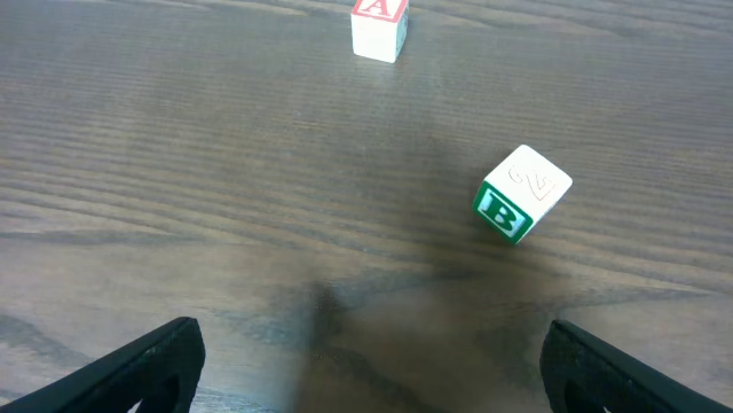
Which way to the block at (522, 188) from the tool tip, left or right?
It's right for the block at (522, 188).
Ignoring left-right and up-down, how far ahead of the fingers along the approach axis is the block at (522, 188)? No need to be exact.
Looks like 9 centimetres.
